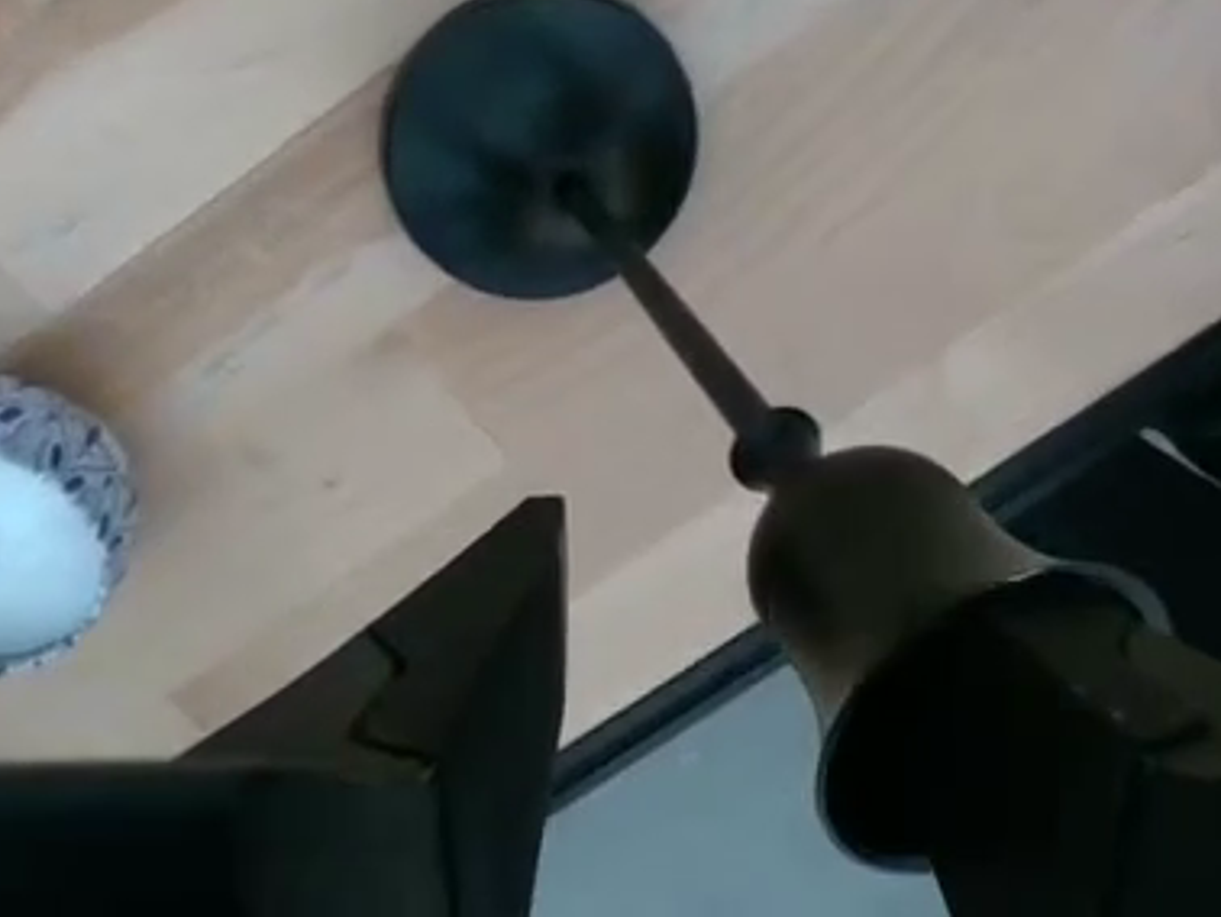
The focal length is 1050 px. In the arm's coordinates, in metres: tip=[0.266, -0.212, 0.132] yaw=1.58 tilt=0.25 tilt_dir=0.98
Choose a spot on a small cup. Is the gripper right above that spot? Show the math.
Small cup: at (883, 576)
Going straight down, the gripper lands at: (529, 160)
Gap right in the image ≈ 0.005 m
Gap up in the image ≈ 0.016 m (measured in the arm's xy plane; from this camera angle, the point appears below the landing spot)
Image right, in the arm's axes = (cos(yaw), sin(yaw)) = (cos(1.58), sin(1.58)) = (-0.009, 1.000)
Image up, in the arm's axes = (-sin(yaw), cos(yaw)) = (-1.000, -0.009)
Move = gap right × image right + gap up × image up = 0.005 × (-0.009, 1.000) + 0.016 × (-1.000, -0.009) = (-0.016, 0.005) m
Target = tip + move = (0.266, -0.212) + (-0.016, 0.005) = (0.250, -0.207) m
Length of the move = √((-0.016)² + 0.005²) = 0.017 m
Lined up (within 0.02 m)? 0.017 < 0.02, so yes
